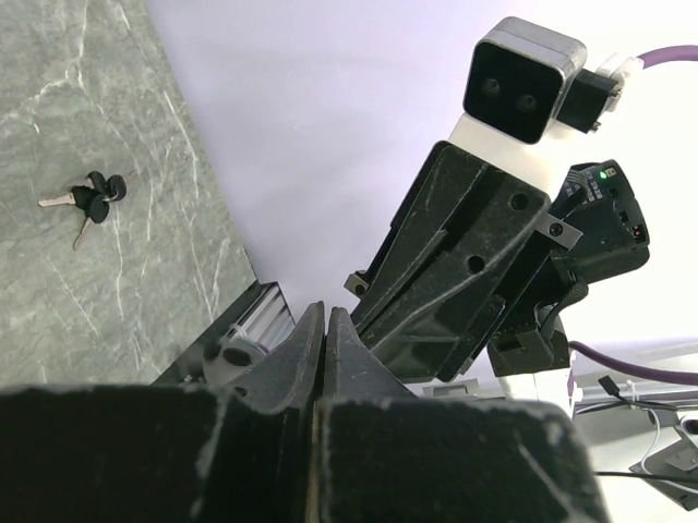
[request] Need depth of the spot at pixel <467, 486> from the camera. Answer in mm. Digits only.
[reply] 30
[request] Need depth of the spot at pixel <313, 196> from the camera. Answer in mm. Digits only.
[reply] 690
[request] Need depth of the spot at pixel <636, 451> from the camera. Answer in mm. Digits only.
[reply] 815
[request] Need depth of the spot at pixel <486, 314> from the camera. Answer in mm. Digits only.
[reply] 202
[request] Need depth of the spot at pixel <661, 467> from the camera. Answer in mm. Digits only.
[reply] 680
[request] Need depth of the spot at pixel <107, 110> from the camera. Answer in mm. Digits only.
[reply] 484
